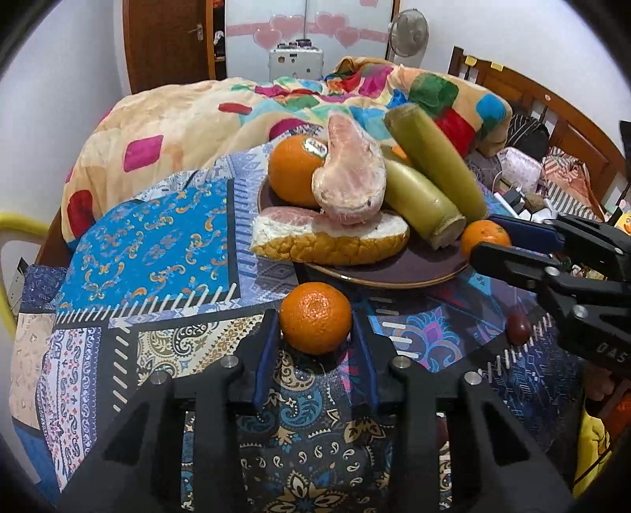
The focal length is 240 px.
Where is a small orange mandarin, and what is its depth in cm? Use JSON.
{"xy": [316, 318], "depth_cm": 10.5}
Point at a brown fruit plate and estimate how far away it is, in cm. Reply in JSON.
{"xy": [394, 272], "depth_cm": 14.9}
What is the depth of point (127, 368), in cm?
10.7
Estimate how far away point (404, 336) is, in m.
0.134
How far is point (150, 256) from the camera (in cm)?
16.7
